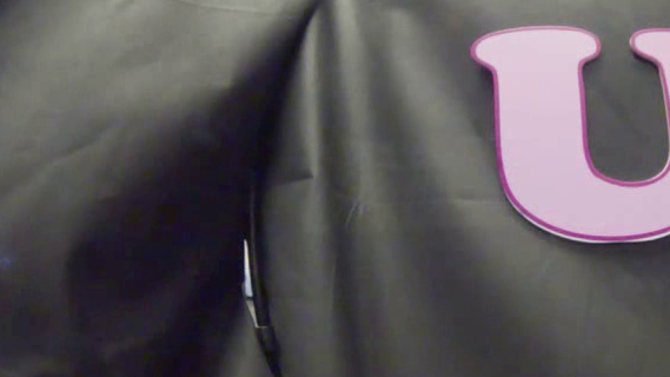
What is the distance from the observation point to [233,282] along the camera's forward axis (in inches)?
16.54

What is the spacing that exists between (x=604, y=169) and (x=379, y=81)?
0.901ft

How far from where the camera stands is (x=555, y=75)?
1.150ft

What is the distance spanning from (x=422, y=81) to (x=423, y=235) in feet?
0.654

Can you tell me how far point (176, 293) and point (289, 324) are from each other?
13.5 cm

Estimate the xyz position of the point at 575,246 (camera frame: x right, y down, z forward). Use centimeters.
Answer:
(22.7, 6.1, 31.2)

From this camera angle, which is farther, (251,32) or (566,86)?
(251,32)

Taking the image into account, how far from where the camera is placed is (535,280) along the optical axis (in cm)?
32.4

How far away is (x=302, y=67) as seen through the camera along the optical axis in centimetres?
46.0

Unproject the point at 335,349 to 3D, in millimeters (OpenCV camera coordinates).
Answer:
(-11, 193, 387)

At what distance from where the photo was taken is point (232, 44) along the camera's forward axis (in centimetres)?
40.2

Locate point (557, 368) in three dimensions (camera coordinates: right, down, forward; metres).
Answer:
(0.209, 0.206, 0.295)

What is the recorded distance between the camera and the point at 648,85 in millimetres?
301

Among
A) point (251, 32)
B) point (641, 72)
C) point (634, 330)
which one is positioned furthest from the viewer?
point (251, 32)

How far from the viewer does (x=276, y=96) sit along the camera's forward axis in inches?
18.06

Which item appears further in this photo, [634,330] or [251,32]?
[251,32]

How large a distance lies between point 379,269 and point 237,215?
17.4cm

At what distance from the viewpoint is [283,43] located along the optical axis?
1.495ft

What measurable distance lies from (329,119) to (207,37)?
0.620 ft

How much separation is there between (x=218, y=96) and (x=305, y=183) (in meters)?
0.148

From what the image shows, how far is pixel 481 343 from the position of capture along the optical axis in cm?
33.6

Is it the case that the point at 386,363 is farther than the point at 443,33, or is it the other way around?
the point at 443,33

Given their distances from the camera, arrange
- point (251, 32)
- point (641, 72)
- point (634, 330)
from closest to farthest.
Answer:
point (634, 330), point (641, 72), point (251, 32)
